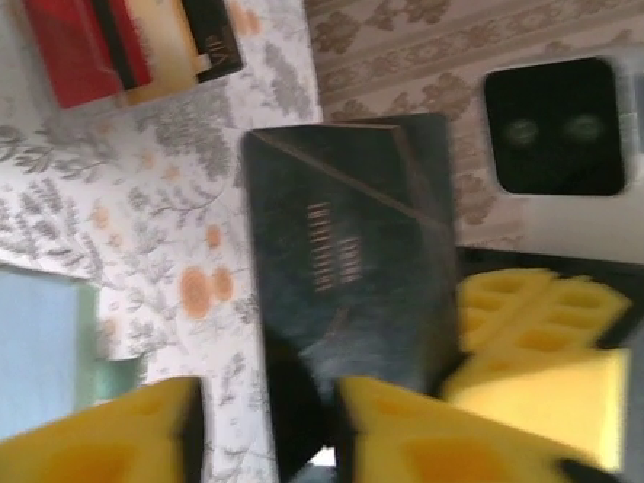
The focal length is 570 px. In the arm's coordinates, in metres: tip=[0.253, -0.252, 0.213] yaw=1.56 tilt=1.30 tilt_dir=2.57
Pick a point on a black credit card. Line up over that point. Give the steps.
Black credit card: at (348, 239)
Going straight down, the gripper lands at: (268, 403)
Error right in the picture ≈ -0.002 m
Error up in the picture ≈ 0.025 m
Picture right, in the arm's axes = (cos(yaw), sin(yaw)) = (cos(1.56), sin(1.56)) = (0.011, 1.000)
Picture up, in the arm's axes = (-sin(yaw), cos(yaw)) = (-1.000, 0.011)
Move = error right × picture right + error up × picture up = -0.002 × (0.011, 1.000) + 0.025 × (-1.000, 0.011) = (-0.025, -0.002) m
Target = tip + move = (0.253, -0.252) + (-0.025, -0.002) = (0.228, -0.254) m
Length of the move = √((-0.025)² + (-0.002)²) = 0.025 m
Lined up before moving (within 0.02 m)? 0.025 ≥ 0.02, so no
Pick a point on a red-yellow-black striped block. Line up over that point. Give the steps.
Red-yellow-black striped block: at (122, 21)
Going straight down, the gripper lands at: (268, 403)
Error right in the picture ≈ 0.089 m (measured parallel to the ground, though from here the point appears left of the landing spot)
Error up in the picture ≈ 0.236 m
Picture right, in the arm's axes = (cos(yaw), sin(yaw)) = (cos(1.56), sin(1.56)) = (0.011, 1.000)
Picture up, in the arm's axes = (-sin(yaw), cos(yaw)) = (-1.000, 0.011)
Move = error right × picture right + error up × picture up = 0.089 × (0.011, 1.000) + 0.236 × (-1.000, 0.011) = (-0.235, 0.092) m
Target = tip + move = (0.253, -0.252) + (-0.235, 0.092) = (0.018, -0.160) m
Length of the move = √((-0.235)² + 0.092²) = 0.252 m
Lined up before moving (within 0.02 m)? 0.252 ≥ 0.02, so no
